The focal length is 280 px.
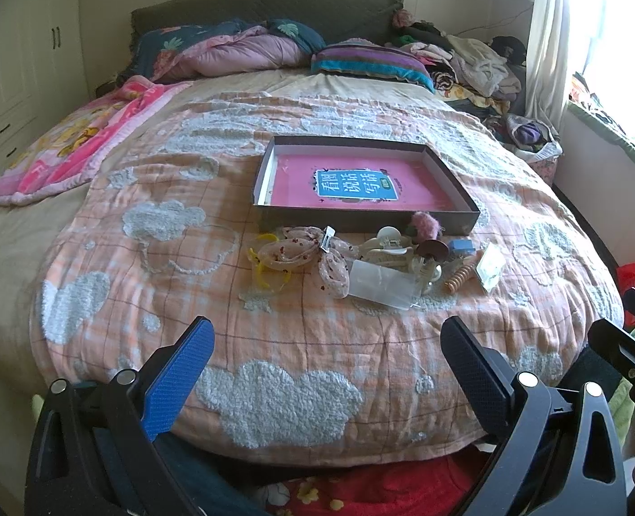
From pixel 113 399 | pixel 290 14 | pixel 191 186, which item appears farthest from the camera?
pixel 290 14

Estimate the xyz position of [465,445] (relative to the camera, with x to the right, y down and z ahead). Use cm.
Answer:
(17.6, 23.1, 24.3)

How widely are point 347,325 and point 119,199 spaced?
0.424 meters

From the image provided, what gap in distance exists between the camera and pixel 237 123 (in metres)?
0.593

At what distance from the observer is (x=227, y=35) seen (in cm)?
100.2

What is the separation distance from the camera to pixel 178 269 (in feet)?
0.967

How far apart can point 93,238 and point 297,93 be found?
31.06 inches

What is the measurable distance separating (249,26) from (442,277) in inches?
61.67

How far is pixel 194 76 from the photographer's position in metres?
1.084

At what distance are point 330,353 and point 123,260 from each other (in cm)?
28.1

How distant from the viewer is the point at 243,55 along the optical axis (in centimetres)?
106.1

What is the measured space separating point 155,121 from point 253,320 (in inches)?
29.39

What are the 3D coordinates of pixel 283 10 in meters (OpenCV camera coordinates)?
(-0.268, -1.789, 1.405)

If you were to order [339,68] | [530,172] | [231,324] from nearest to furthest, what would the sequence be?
1. [231,324]
2. [530,172]
3. [339,68]

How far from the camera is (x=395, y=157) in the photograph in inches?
19.61

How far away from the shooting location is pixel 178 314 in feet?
0.859

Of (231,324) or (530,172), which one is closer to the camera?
(231,324)

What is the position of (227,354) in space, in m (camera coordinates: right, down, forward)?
(-0.086, 0.092, 0.244)

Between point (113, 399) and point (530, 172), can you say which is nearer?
point (113, 399)

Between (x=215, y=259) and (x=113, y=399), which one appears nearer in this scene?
(x=113, y=399)

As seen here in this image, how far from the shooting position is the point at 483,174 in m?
0.501

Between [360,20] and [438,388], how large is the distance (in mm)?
2277

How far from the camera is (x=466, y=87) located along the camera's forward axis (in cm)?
138.8
